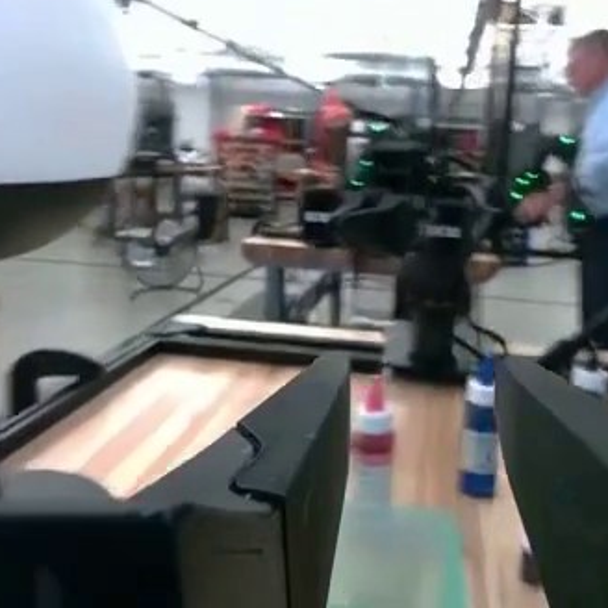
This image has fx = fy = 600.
How far to the left or right of where the gripper is pointing is the bottle seen at (479, 443) in cm? Format: JSON Positive means right. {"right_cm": 7.3}
79 cm forward along the gripper axis — would that still leave it short of the bottle seen at (479, 443)? Format: JSON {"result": false}
